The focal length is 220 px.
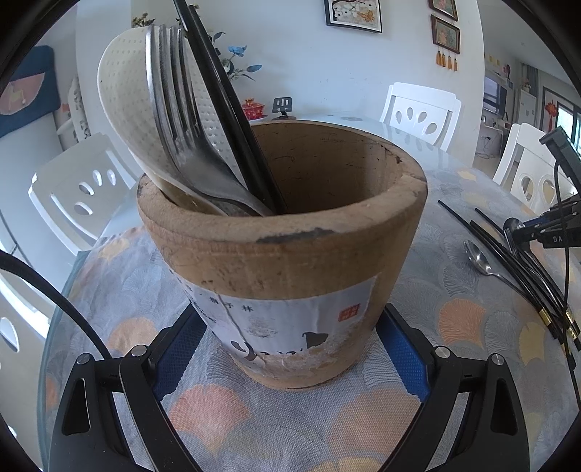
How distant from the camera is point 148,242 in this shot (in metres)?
0.230

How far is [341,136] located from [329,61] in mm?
928

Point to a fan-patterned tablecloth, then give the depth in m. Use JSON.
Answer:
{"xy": [254, 417], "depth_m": 0.100}

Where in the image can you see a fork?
(181, 138)

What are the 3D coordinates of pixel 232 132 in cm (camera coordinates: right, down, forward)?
(-1.7, -3.4, 6.1)

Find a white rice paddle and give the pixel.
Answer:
(127, 108)

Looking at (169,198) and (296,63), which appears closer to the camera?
(169,198)

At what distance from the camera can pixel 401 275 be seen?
169 mm

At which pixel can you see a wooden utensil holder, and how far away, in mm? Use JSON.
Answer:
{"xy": [283, 261], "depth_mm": 38}

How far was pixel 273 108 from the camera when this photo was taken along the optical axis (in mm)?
705

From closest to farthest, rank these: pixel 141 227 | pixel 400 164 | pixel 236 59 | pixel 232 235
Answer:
pixel 232 235, pixel 400 164, pixel 141 227, pixel 236 59

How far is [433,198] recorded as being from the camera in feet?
0.834

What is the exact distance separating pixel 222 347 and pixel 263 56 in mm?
916

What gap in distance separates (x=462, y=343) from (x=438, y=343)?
23 mm

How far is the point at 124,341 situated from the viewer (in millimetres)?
135

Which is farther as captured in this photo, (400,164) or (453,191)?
(453,191)

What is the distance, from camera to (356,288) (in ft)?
0.159

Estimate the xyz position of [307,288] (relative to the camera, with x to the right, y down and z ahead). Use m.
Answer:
(0.004, 0.009, 0.043)

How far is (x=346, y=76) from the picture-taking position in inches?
28.96

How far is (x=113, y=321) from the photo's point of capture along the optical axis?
0.149 m

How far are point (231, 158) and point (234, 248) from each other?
0.127ft
